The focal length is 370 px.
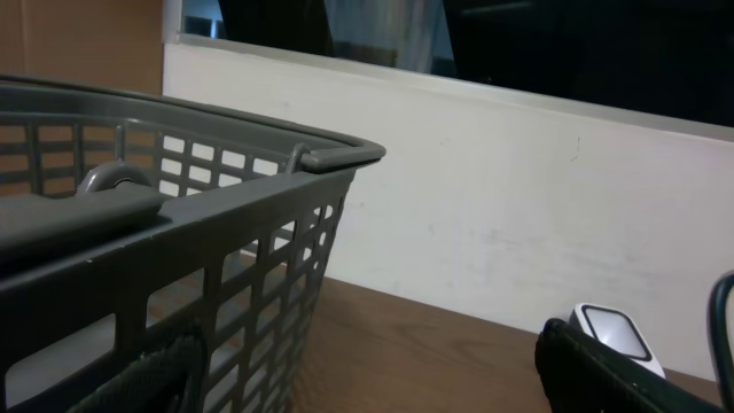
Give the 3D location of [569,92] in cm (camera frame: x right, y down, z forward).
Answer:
(30.9, -17.7, 57.4)

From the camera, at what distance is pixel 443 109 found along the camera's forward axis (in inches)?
22.75

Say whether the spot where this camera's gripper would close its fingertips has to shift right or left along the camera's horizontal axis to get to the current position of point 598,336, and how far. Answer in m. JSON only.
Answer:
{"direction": "right", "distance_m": 0.308}

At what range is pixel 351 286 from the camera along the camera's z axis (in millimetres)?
663

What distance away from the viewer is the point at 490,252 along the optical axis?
611 millimetres

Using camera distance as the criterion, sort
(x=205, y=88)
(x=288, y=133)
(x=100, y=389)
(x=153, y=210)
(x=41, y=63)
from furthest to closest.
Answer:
(x=205, y=88)
(x=41, y=63)
(x=288, y=133)
(x=153, y=210)
(x=100, y=389)

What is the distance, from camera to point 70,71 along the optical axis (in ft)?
1.63

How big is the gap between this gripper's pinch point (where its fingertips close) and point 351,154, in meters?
0.13

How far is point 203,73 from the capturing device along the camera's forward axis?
64.6cm

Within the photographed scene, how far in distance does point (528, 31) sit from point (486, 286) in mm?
408

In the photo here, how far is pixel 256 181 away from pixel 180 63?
0.64 m

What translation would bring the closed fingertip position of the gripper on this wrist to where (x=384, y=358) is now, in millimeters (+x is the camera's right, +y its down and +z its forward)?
(20, 164, 390)

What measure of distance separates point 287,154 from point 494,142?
35.9 cm

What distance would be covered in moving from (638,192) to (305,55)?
0.56 metres

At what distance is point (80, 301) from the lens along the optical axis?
2.62 inches

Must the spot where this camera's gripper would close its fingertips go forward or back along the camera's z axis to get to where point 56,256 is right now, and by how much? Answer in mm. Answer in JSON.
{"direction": "back", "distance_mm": 33}

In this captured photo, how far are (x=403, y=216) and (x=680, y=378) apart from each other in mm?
494

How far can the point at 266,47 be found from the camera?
642 mm

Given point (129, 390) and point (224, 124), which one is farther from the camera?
point (224, 124)

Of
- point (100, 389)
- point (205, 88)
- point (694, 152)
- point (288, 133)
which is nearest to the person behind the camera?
point (100, 389)

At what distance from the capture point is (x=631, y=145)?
53.3 centimetres

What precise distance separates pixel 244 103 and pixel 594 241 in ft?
2.01

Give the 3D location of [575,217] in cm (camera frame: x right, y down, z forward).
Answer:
(31.6, 1.7, 57.1)

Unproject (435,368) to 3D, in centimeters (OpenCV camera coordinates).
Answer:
(8.5, 21.1, 48.3)

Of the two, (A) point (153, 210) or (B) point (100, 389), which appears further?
(A) point (153, 210)

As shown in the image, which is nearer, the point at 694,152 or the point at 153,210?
the point at 153,210

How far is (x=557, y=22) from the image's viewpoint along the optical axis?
55.5 centimetres
